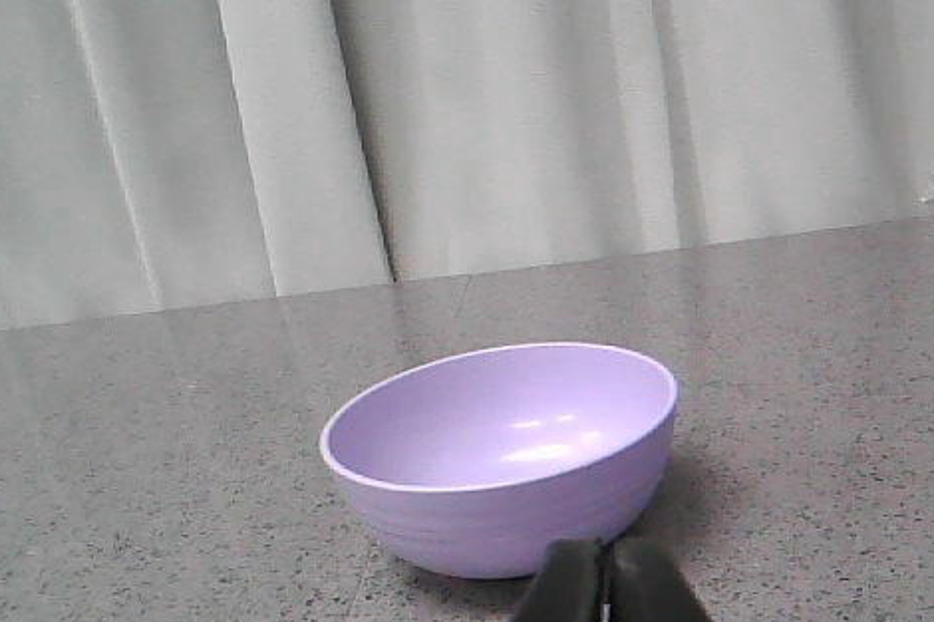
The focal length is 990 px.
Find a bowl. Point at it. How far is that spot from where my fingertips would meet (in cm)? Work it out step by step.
Where the fingertips would meet: pixel (611, 616), depth: about 12.0 cm
Bowl: pixel (475, 458), depth: about 42.2 cm
Forward = object depth - fingertip depth = 42.2 - 12.0 = 30.2 cm
Right of the fingertips: about -5.7 cm
Down from the fingertips: about 0.8 cm
Distance = sqrt(forward^2 + right^2 + down^2) = sqrt(30.2^2 + (-5.7)^2 + 0.8^2) = 30.7 cm
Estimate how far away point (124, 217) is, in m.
0.797
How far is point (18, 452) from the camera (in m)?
0.553
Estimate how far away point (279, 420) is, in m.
0.552
